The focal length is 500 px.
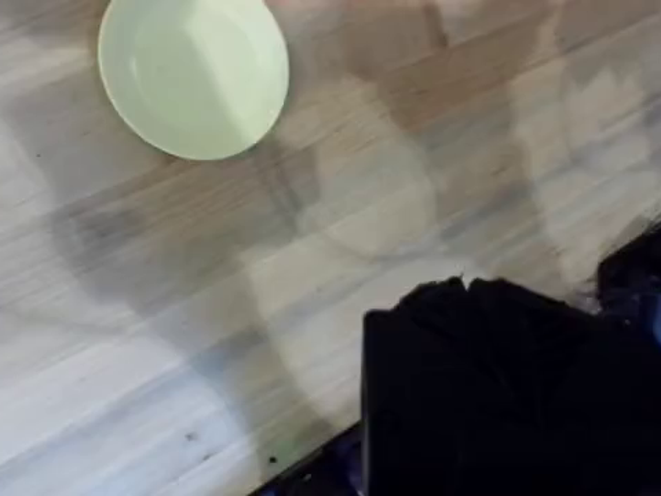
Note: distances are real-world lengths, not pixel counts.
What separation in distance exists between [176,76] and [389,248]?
213 millimetres

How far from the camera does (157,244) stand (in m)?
0.345

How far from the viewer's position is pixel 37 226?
0.311 m

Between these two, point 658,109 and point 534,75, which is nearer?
point 534,75

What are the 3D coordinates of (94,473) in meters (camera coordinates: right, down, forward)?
(-0.173, 0.165, 0.374)

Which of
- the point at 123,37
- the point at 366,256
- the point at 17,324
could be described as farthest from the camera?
the point at 366,256

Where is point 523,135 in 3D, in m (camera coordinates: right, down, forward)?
(0.180, -0.104, 0.459)

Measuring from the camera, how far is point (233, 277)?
1.233ft

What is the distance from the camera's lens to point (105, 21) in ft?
0.960

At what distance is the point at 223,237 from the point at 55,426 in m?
0.172

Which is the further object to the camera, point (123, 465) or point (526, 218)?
point (526, 218)

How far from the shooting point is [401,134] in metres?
0.402

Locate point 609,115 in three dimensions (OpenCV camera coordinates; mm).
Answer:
(284, -135, 501)

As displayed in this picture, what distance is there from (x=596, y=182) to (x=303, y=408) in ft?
1.250

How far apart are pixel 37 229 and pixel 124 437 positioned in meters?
0.166

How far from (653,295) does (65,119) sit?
0.604m

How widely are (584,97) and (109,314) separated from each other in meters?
0.459

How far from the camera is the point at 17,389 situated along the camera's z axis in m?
0.333

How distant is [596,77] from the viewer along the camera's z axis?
478mm

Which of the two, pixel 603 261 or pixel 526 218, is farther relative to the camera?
pixel 603 261

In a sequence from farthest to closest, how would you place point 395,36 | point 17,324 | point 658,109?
point 658,109 → point 395,36 → point 17,324

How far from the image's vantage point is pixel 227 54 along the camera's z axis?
1.069 ft

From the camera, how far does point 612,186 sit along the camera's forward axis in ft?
1.761
